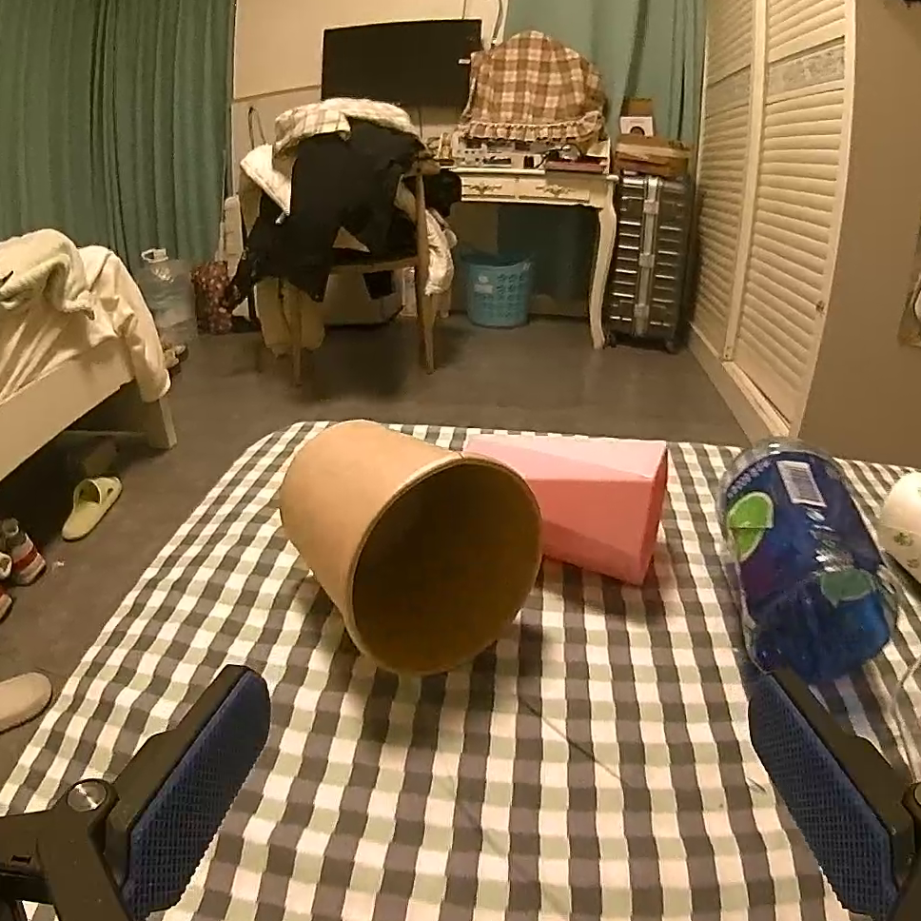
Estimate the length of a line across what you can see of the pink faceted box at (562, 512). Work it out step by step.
Actual size ≈ 5.7 cm
Edges: (560, 559), (567, 437)
Apparent size = √((567 − 560)² + (559 − 437)²) = 122 px
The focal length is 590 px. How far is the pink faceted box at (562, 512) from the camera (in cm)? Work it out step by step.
Distance = focal length × actual size ÷ apparent size = 590 × 5.7 ÷ 122 = 27.6 cm
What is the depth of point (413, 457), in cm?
20.0
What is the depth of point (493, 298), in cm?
237.4
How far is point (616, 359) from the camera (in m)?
2.18
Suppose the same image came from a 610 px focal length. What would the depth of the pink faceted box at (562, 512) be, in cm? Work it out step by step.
Distance = focal length × actual size ÷ apparent size = 610 × 5.7 ÷ 122 = 28.5 cm
